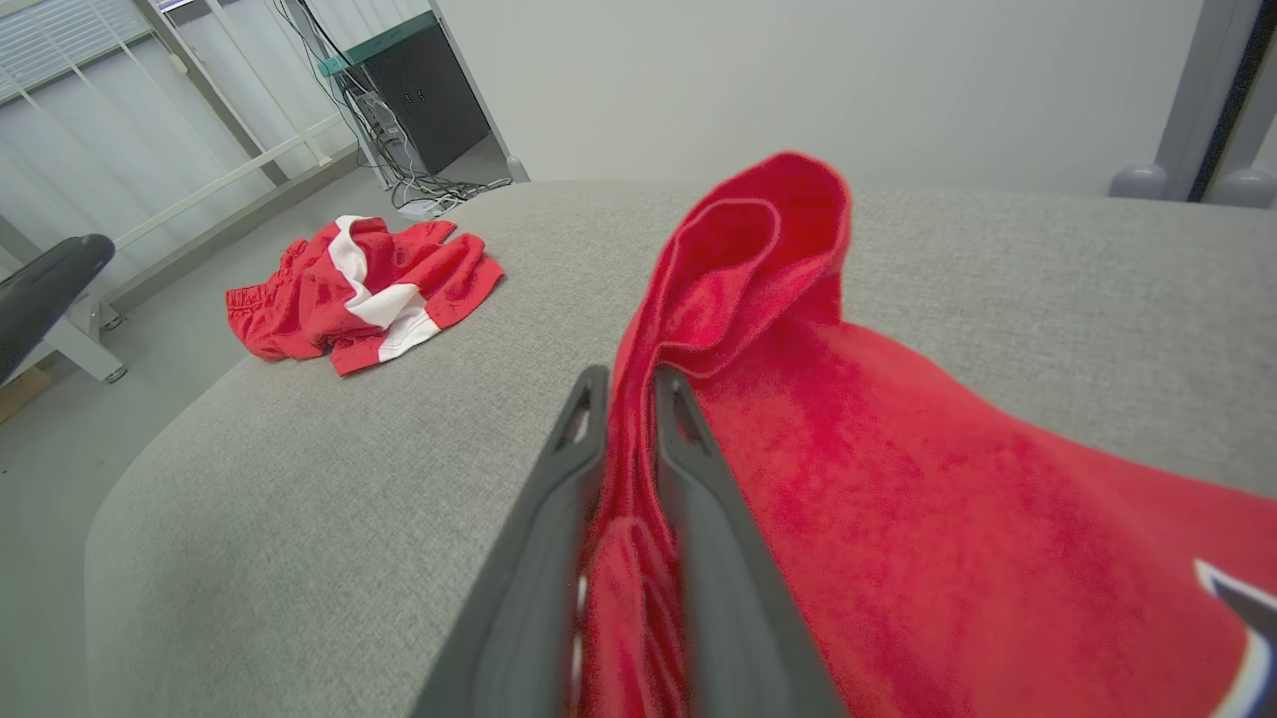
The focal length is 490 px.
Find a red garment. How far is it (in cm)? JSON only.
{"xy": [370, 287], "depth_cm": 35.2}
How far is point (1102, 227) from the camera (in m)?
0.218
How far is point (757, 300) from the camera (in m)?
0.112
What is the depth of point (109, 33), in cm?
196.9
